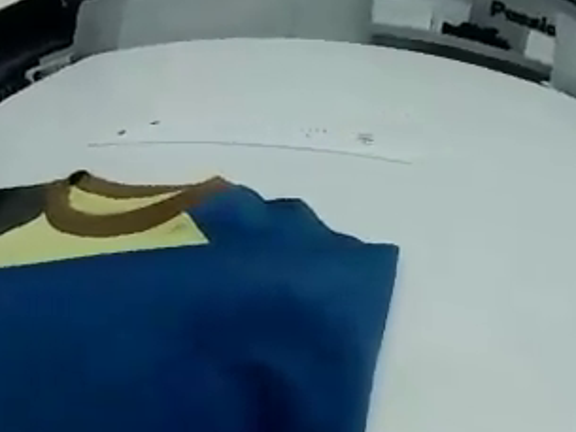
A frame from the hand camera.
The distance between the lens and point (2, 78) is 167 centimetres.
Of point (514, 419) and point (293, 189), the camera is closer to point (514, 419).
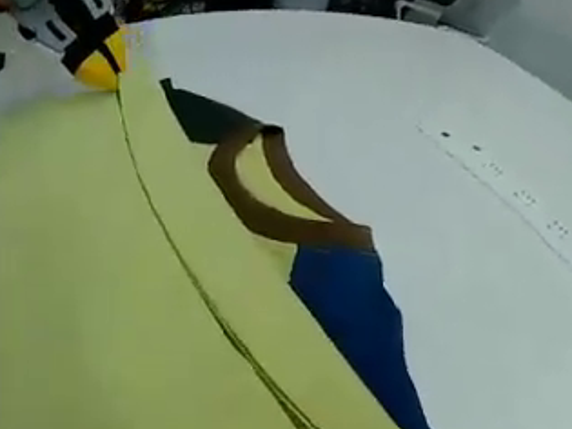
The distance between the lens and point (440, 366) is 17 centimetres.
Of point (102, 80) and point (398, 320), the camera is closer to point (398, 320).
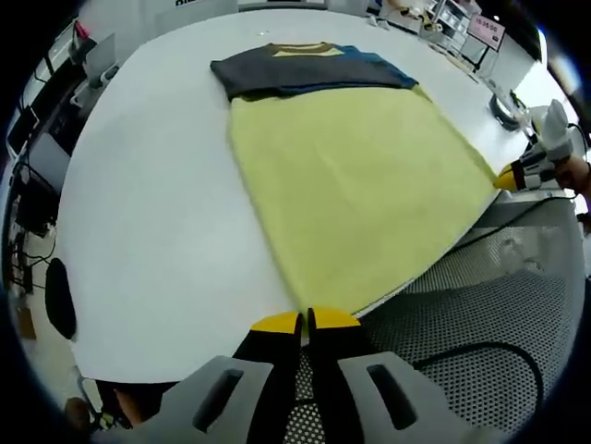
The distance between the lens and point (177, 339) is 11 centimetres.
Of point (344, 227) and point (193, 121), the camera is closer to point (344, 227).
